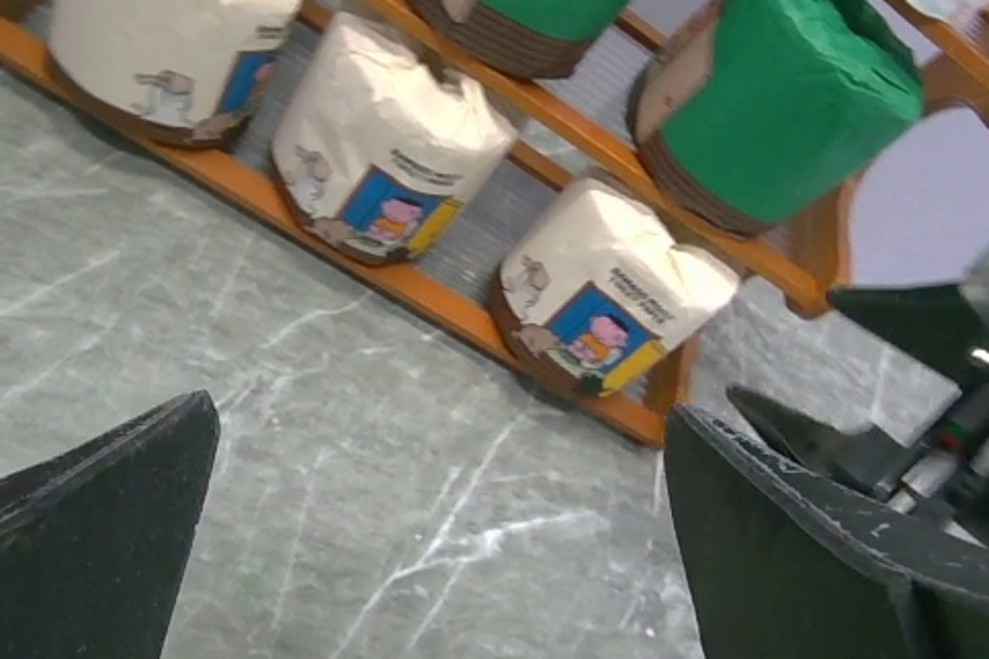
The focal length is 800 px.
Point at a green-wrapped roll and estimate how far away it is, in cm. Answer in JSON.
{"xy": [779, 93], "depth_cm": 36.9}
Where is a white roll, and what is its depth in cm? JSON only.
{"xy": [173, 11], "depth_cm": 37.7}
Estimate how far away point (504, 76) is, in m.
0.409
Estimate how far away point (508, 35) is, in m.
0.386
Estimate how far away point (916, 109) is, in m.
0.380
